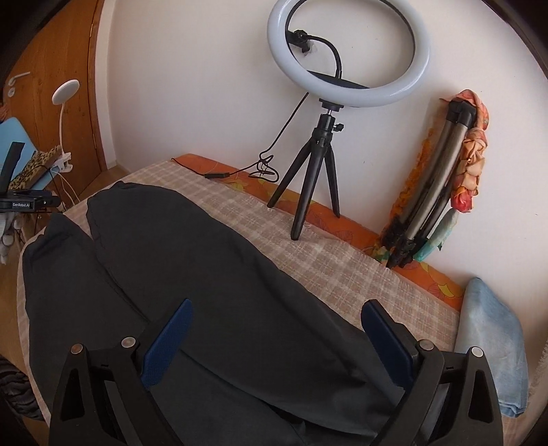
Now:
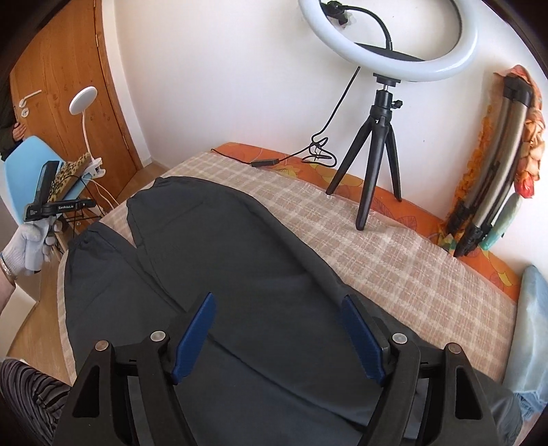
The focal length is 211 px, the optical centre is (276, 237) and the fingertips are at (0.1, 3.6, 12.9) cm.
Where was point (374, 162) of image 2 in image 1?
[310, 178]
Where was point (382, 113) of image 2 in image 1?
[322, 135]
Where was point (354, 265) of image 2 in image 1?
[284, 269]
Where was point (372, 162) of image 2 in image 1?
[309, 178]
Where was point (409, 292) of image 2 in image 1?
[337, 296]
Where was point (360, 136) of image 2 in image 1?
[301, 155]
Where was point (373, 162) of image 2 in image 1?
[310, 179]
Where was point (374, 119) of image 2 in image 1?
[315, 140]
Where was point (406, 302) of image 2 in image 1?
[333, 304]
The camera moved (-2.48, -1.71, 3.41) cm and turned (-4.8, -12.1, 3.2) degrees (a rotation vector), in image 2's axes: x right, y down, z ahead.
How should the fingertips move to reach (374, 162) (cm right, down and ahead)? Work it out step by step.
Same point in image 1: (310, 178)
Lens distortion: too large to triangulate
Depth ≈ 25.6 cm
Right of the camera ≈ 13.5 cm
Down from the camera ≈ -10.4 cm
From the fingertips = (right, down, depth) - fingertips = (13.5, -10.4, 25.6) - (0.1, 3.6, 12.9) = (13.4, -14.0, 12.7) cm
Between the fingers? no
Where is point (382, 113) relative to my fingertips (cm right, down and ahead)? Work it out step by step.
Same point in image 1: (322, 135)
Lens distortion: too large to triangulate
Depth ≈ 22.2 cm
Right of the camera ≈ 14.2 cm
Down from the camera ≈ -16.7 cm
From the fingertips = (right, down, depth) - fingertips = (14.2, -16.7, 22.2) - (0.1, 3.6, 12.9) = (14.1, -20.3, 9.3) cm
Between the fingers? no
